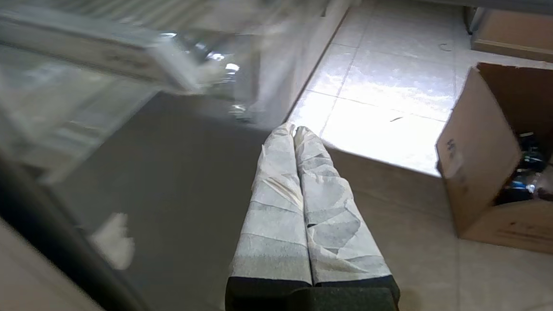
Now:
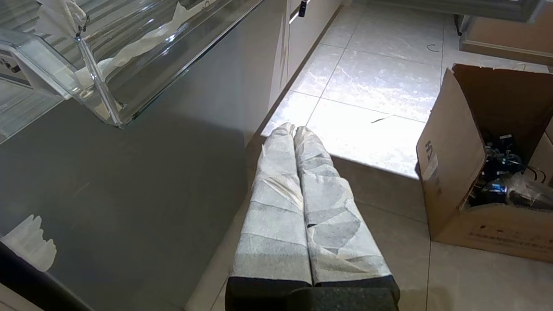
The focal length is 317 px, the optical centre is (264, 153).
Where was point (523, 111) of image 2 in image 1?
[545, 109]
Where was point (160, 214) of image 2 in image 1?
[209, 213]
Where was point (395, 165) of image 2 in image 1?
[416, 164]
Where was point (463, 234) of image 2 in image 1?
[491, 231]
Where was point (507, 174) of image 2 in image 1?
[528, 172]
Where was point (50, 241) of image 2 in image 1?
[130, 239]
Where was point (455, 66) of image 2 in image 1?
[479, 64]
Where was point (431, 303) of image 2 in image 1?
[462, 299]
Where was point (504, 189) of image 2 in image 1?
[527, 186]
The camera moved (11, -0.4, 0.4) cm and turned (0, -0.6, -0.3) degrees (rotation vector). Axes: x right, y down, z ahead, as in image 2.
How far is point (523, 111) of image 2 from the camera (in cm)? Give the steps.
Match in image 1: (545, 109)
Lens distortion: small
Without the rotation = (545, 109) rotated by (0, 0.6, 0.3) degrees = (551, 110)
Shift in x = 551 − 523 = 28 px
Pixels from centre = 551 − 264 = 287 px
Depth = (focal length × move right − pixels from centre × move ahead) / shift = (317 × 11 − 287 × 0.4) / 28 = (3487 − 114.8) / 28 = 3372.2 / 28 = 120.4 cm
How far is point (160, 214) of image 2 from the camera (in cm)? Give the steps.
Match in image 1: (209, 213)
Lens distortion: small
Without the rotation = (209, 213) rotated by (0, 0.6, 0.3) degrees = (212, 213)
Shift in x = 212 − 160 = 52 px
Pixels from centre = 212 − 264 = -52 px
Depth = (focal length × move right − pixels from centre × move ahead) / shift = (317 × 11 − (-52) × 0.4) / 52 = (3487 − (-20.8)) / 52 = 3507.8 / 52 = 67.5 cm
